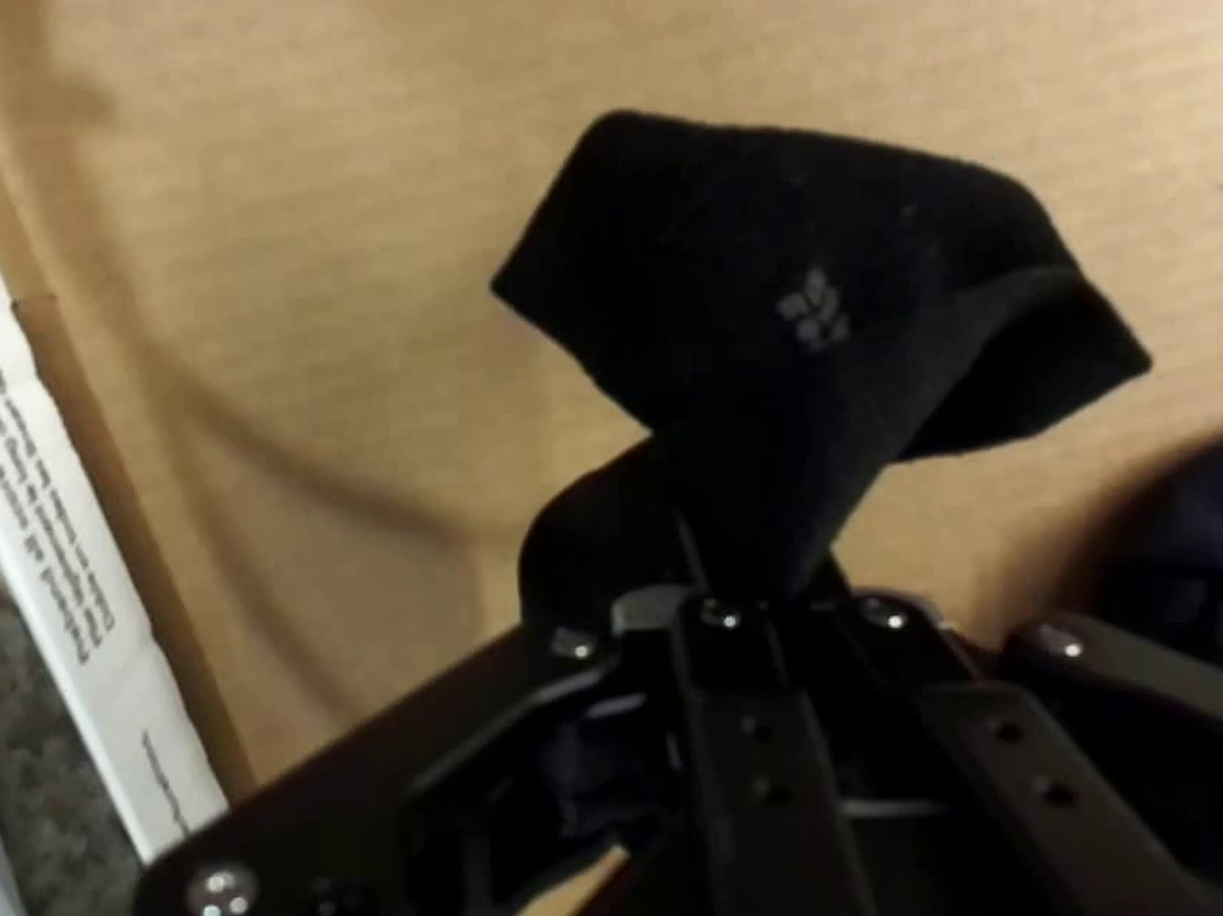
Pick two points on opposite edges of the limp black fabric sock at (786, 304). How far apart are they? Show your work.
True span ≈ 5.4 cm
Opposite edges: (631, 413), (981, 168)
Span in the image = √((981 - 631)² + (413 - 168)²) = 427 px
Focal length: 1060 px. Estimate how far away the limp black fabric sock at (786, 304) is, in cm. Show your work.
Distance from the camera = focal length × true span / span in the image = 1060 × 5.4 / 427 = 13.4 cm
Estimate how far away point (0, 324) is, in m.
0.190
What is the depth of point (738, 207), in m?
0.133
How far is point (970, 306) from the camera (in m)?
0.132
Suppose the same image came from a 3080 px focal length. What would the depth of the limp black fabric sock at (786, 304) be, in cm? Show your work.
Distance from the camera = focal length × true span / span in the image = 3080 × 5.4 / 427 = 39.0 cm
